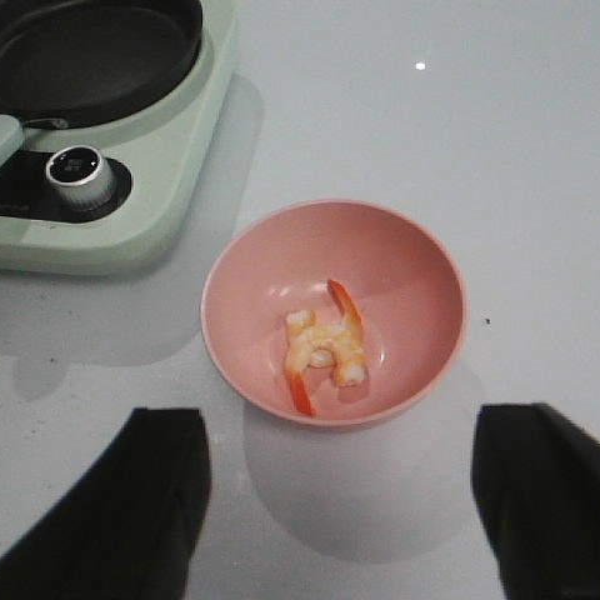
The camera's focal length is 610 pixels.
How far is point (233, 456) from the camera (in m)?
0.33
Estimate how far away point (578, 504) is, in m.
0.09
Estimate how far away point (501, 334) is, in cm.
36.8
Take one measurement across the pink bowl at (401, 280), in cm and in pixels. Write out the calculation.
True size ≈ 13.3 cm
Edge pixels: (201, 313), (464, 313)
Size in the image = 464 − 201 = 263 px
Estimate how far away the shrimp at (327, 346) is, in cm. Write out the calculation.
True size ≈ 4.2 cm
Edge pixels: (287, 350), (362, 344)
Size in the image = √((362 − 287)² + (350 − 344)²) = 75 px
Depth = focal length × true size / size in the image = 610 × 4.2 / 75 = 34.2 cm
